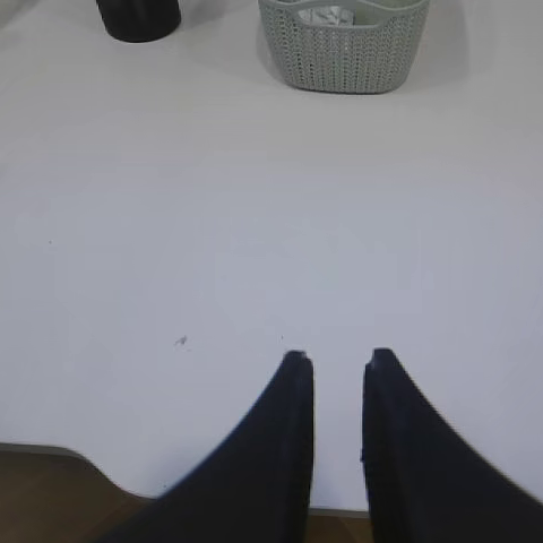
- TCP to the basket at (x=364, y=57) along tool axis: 41 centimetres
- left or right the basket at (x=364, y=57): right
